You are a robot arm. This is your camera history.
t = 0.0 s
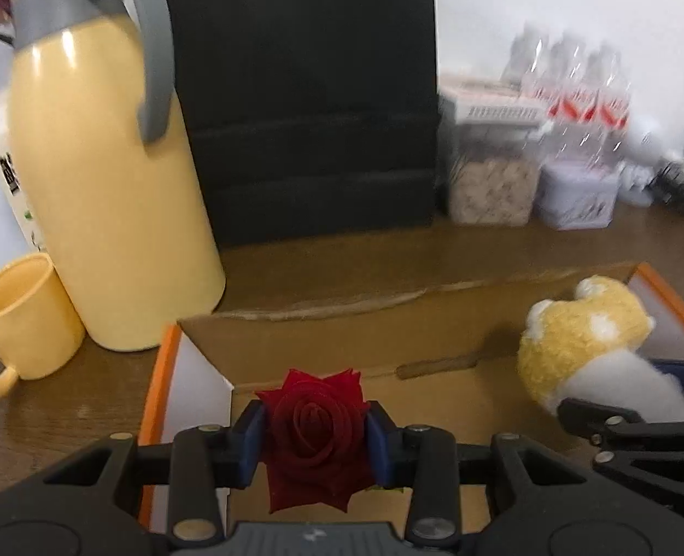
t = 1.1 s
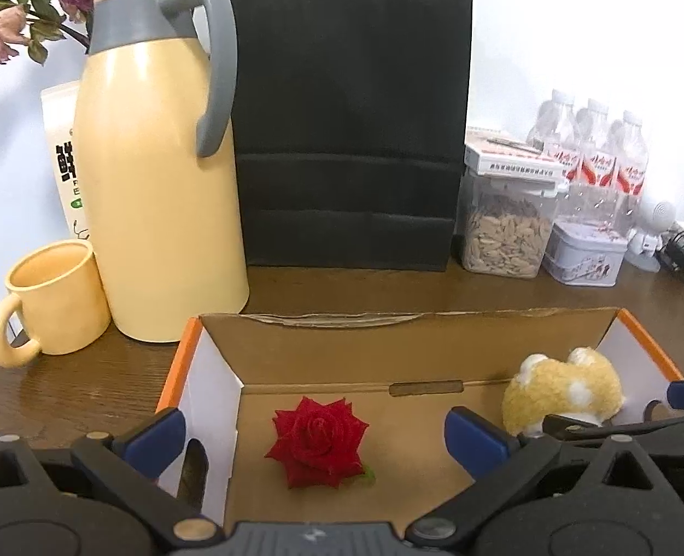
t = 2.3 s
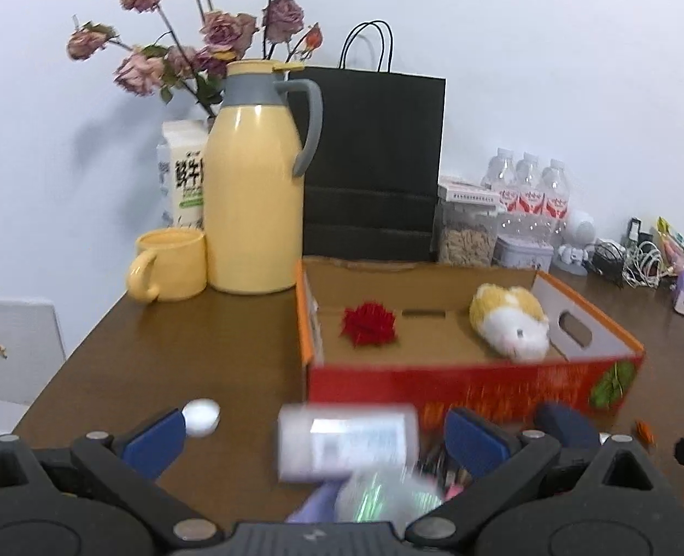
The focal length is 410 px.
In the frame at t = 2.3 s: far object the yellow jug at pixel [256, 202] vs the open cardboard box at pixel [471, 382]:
The yellow jug.
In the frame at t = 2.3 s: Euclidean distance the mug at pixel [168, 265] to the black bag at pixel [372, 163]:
14 in.
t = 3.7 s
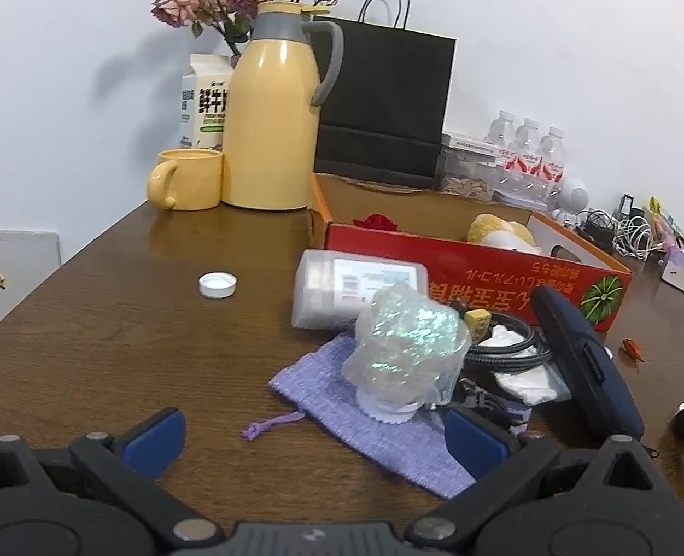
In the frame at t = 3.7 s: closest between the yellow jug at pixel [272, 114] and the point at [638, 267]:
The yellow jug at pixel [272, 114].
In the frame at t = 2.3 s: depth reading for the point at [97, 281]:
31 in.
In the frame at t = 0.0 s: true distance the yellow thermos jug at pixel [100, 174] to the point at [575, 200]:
18 in.
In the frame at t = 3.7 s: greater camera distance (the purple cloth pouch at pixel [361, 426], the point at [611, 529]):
The purple cloth pouch at pixel [361, 426].
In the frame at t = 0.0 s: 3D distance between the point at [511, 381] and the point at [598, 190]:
12 in.
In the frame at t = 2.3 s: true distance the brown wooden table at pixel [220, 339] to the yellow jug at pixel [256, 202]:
7 in.
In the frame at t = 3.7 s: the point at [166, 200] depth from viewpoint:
20 in.
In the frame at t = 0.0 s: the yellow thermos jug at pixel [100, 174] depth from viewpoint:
9 in.
